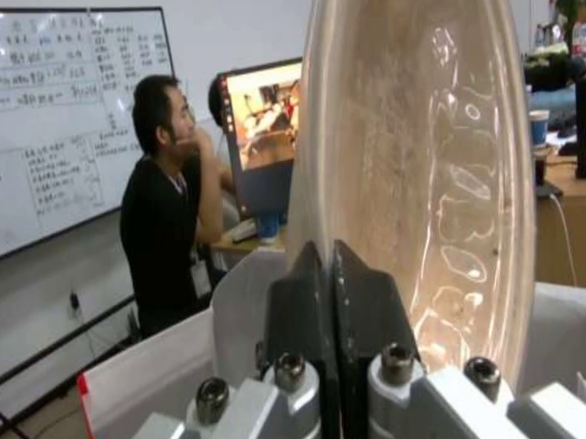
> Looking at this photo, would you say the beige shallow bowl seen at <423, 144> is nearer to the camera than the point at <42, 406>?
Yes.
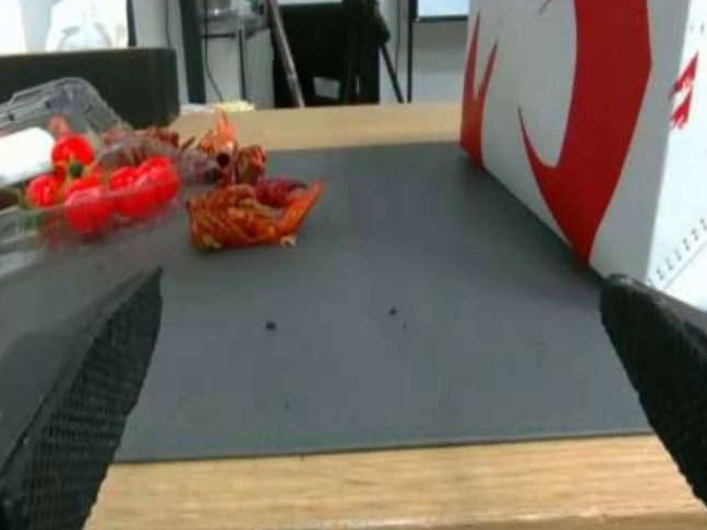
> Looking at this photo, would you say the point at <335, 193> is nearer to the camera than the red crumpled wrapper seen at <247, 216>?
No.
